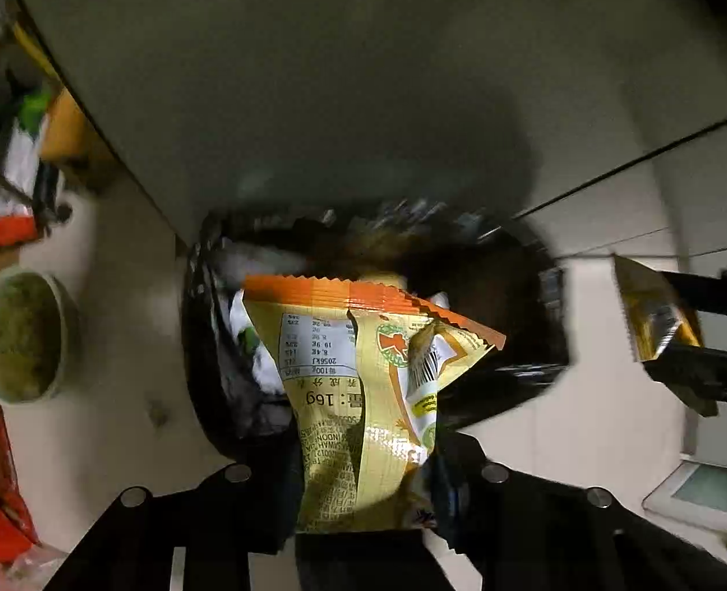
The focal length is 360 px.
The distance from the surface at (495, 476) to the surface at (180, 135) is 18.8 centimeters.
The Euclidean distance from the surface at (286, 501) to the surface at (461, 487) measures 4.2 centimeters.
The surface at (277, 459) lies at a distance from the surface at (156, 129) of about 15.3 centimeters.
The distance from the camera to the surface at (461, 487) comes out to 7.2 centimeters.
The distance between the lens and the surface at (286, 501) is 7.5 centimeters.
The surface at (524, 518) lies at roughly 5.7 centimeters from the camera.
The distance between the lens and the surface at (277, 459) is 8.3 centimeters.
